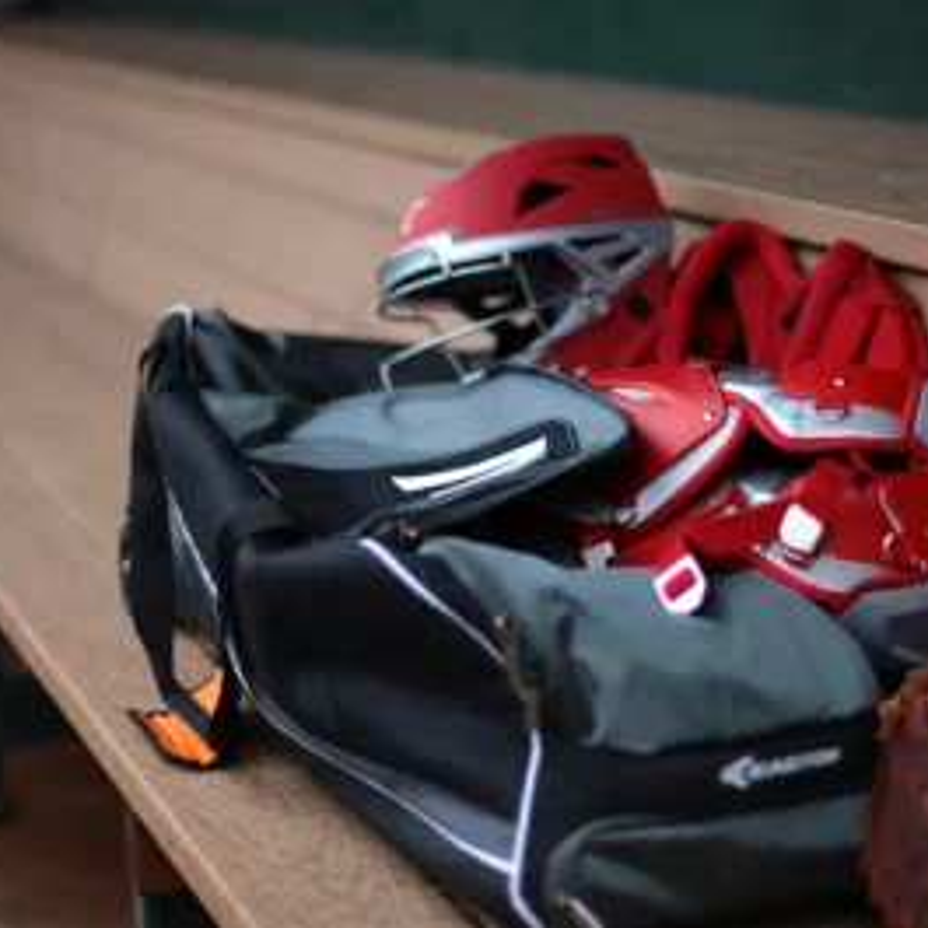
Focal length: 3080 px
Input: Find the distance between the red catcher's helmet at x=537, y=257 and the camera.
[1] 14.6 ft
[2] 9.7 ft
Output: [2]
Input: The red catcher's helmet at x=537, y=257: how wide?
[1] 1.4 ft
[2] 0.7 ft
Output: [2]
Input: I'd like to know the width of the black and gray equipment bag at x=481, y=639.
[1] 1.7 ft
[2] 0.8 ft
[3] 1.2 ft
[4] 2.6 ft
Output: [3]
